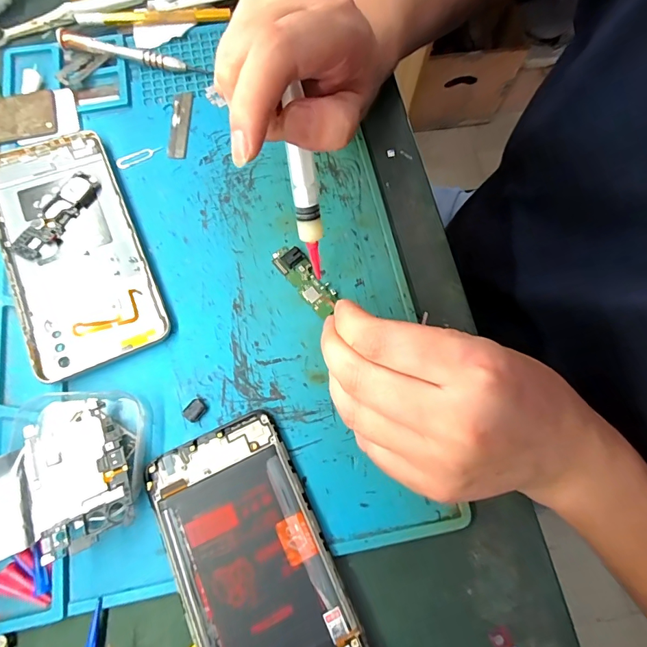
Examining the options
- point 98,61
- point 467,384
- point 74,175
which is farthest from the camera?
point 98,61

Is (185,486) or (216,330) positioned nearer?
(185,486)

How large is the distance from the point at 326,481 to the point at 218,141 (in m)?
0.23

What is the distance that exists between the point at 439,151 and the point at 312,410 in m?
1.17

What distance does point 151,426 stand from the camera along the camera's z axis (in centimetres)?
21.9

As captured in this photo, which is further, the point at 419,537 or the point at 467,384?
the point at 419,537

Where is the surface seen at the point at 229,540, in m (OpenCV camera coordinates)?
(-0.047, 0.108, 0.200)

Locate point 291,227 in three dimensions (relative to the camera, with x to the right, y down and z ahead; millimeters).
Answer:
(-21, -63, 257)

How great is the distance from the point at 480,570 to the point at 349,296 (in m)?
0.16

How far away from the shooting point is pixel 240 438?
21.7cm

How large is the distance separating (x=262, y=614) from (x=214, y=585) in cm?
2.6

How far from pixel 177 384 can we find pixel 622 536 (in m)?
0.25

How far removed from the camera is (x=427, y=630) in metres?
0.20

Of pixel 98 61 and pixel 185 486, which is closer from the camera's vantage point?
pixel 185 486

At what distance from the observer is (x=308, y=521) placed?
8.01 inches

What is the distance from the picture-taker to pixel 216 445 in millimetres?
215

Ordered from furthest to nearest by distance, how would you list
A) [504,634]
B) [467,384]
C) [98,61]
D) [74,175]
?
[98,61] > [74,175] > [504,634] > [467,384]

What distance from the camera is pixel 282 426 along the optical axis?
22.3 cm

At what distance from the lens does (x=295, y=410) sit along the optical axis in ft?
0.74

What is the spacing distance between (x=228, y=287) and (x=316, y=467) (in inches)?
4.65

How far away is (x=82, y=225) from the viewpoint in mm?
250

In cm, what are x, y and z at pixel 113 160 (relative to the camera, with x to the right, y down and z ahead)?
(-14.5, -11.3, 26.7)

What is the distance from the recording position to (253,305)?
0.795 feet
